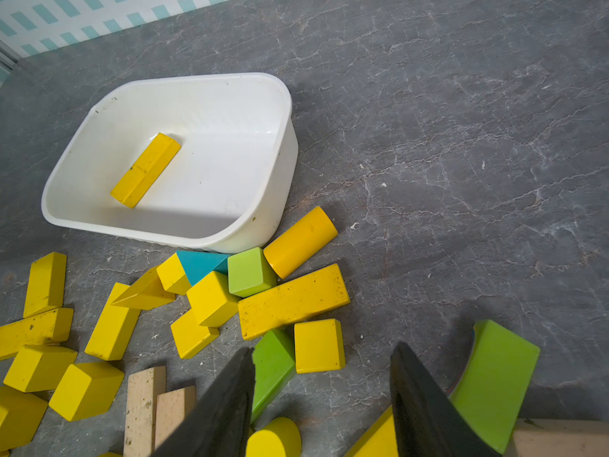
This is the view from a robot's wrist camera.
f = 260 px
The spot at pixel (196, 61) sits 40.1 cm from the camera.
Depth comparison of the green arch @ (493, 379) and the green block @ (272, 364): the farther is the green block.
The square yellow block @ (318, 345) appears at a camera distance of 17.7 cm.
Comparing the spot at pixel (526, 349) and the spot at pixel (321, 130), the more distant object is the spot at pixel (321, 130).
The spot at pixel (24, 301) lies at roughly 31.7 cm from the camera.
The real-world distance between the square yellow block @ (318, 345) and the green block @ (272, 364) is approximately 3.5 cm.
